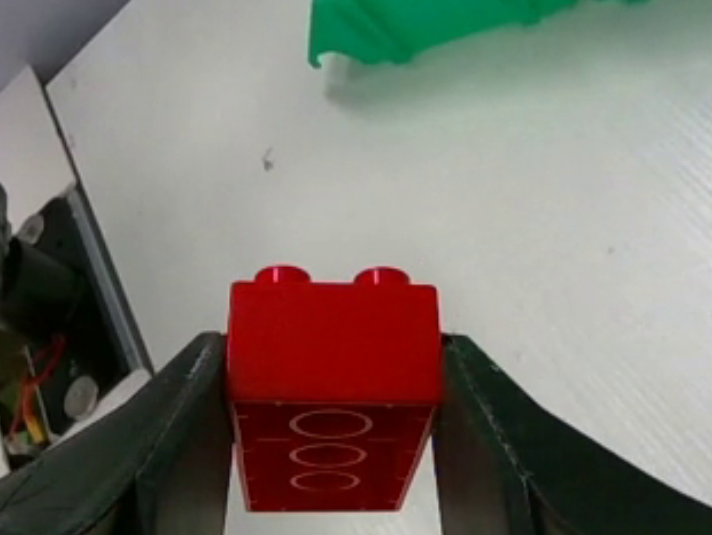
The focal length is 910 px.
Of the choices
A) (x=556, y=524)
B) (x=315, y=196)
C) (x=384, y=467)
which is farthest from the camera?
(x=315, y=196)

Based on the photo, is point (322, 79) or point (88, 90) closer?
point (322, 79)

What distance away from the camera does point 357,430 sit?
14.1 centimetres

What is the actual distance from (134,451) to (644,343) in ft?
1.193

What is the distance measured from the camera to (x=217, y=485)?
0.123 metres

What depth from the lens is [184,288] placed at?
1.975ft

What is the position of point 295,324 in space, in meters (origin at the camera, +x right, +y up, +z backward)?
(-0.009, -0.008, -0.135)

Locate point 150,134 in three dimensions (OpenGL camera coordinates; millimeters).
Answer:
(-159, 103, -694)

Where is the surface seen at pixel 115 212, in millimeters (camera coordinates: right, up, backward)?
(-181, 42, -677)

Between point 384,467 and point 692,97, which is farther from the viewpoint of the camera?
point 692,97

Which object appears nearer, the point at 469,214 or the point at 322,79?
the point at 469,214

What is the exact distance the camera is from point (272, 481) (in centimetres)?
16.4

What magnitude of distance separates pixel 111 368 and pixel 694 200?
37.7cm

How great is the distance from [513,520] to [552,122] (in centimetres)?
44.1

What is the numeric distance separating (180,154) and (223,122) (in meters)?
0.042

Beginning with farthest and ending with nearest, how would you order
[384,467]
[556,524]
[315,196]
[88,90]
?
[88,90] → [315,196] → [384,467] → [556,524]

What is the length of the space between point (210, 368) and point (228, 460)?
1.9 centimetres

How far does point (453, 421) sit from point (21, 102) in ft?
2.556

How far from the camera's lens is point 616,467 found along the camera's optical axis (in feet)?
0.296

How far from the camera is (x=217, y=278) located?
0.590 m

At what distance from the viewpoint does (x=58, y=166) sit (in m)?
0.734

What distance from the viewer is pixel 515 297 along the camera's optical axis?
1.532 feet

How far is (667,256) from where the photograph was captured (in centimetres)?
43.2
